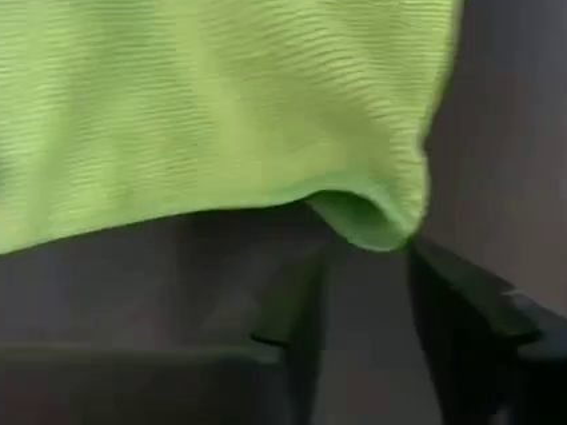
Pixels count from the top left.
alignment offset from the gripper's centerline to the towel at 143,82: 0.062 m to the left, then 0.042 m up
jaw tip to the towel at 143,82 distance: 0.079 m
